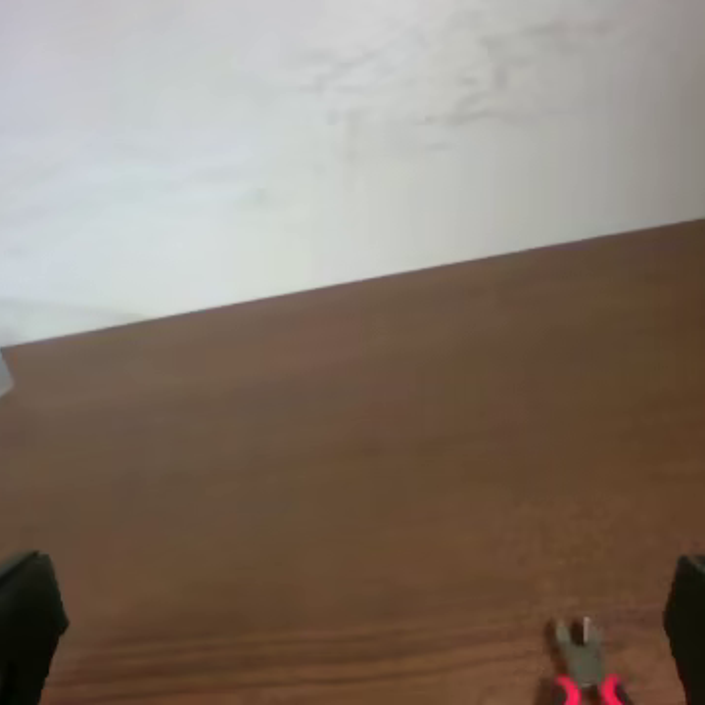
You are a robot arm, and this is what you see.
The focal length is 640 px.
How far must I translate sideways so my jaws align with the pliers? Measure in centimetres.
right 8.9

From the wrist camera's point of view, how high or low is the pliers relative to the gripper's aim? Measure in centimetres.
down 14.4

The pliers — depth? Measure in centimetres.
25.4

